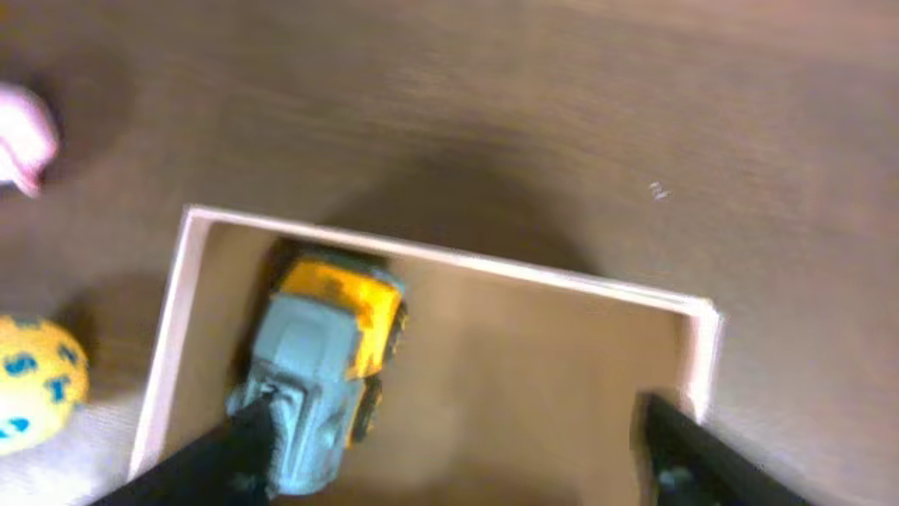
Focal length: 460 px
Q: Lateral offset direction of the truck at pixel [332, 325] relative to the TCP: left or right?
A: Left.
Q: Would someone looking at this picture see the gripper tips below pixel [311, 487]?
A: No.
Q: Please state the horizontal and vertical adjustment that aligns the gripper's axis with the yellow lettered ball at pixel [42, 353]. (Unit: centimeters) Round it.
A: Left: 20 centimeters, down: 7 centimeters.
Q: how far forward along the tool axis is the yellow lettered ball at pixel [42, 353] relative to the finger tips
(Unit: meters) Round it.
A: Around 0.11 meters.
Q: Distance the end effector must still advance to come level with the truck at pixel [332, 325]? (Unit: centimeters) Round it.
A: Around 9 centimeters.
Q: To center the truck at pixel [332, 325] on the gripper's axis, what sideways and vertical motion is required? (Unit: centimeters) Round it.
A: Left: 5 centimeters, down: 4 centimeters.
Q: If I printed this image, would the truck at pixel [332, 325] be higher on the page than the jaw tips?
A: Yes.
